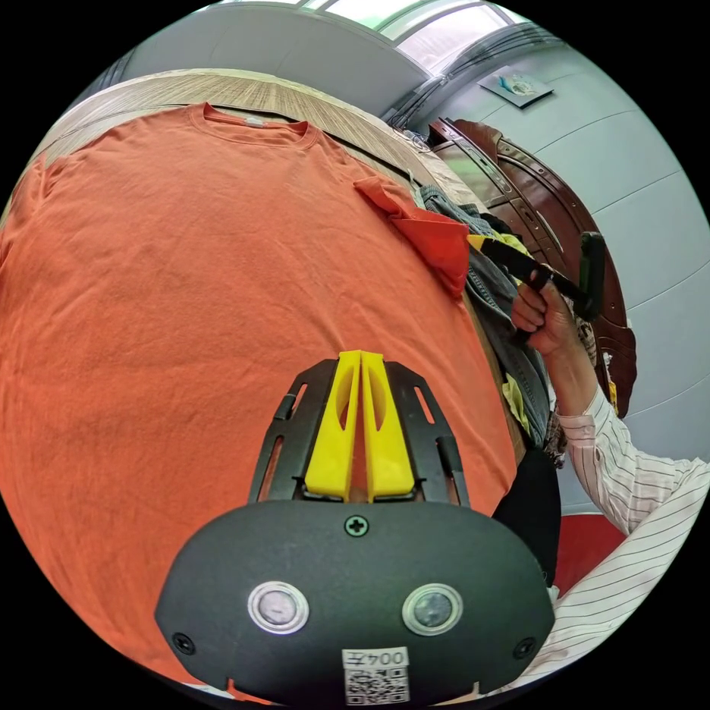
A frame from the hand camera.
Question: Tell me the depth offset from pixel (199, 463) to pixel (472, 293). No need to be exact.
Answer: ~297 millimetres

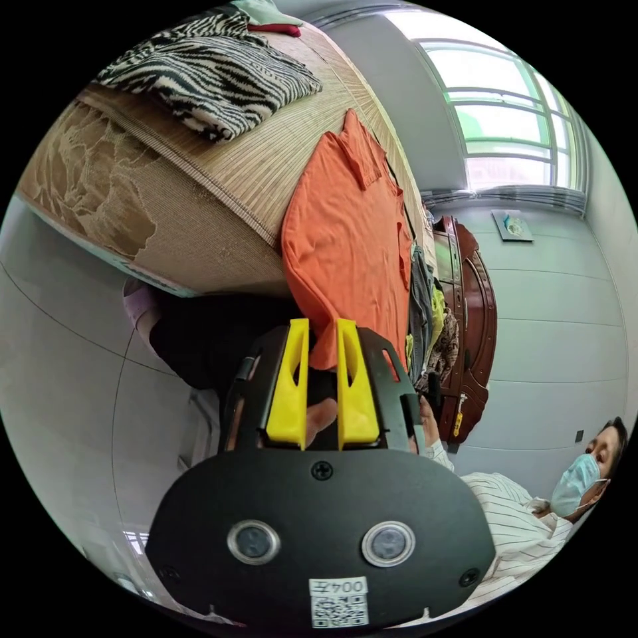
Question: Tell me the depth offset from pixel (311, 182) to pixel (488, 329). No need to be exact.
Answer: ~1040 millimetres

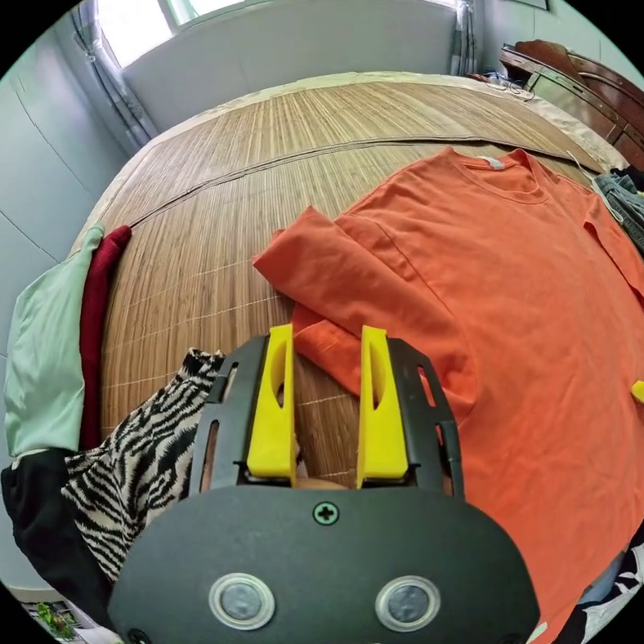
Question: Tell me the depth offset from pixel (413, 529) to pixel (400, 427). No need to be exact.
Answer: ~33 millimetres

